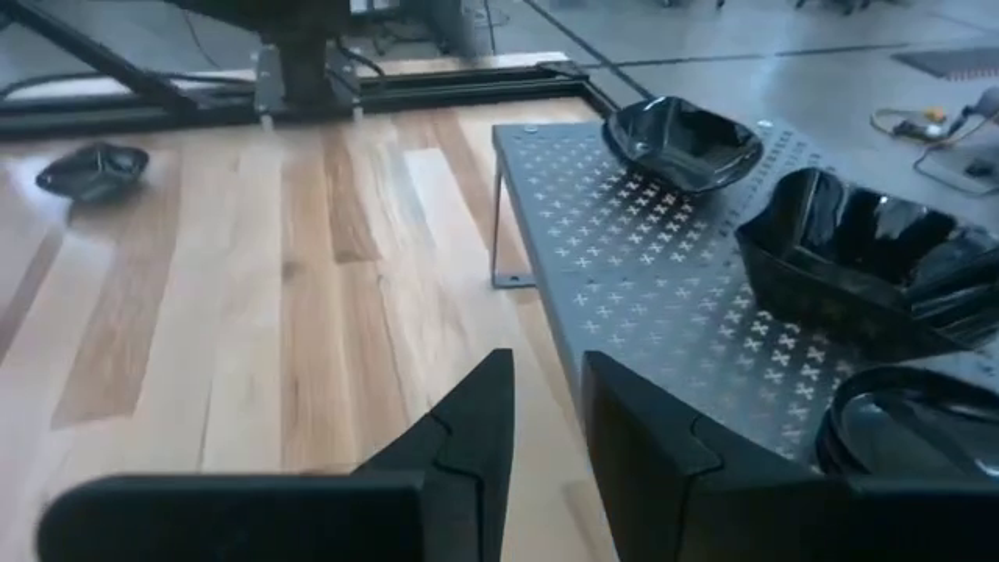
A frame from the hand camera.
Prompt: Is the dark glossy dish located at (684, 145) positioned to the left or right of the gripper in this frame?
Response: right

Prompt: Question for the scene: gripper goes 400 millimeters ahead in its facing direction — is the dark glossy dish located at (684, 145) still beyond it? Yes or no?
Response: no

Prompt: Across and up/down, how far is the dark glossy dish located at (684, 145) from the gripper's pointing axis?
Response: right 95 millimeters and up 28 millimeters

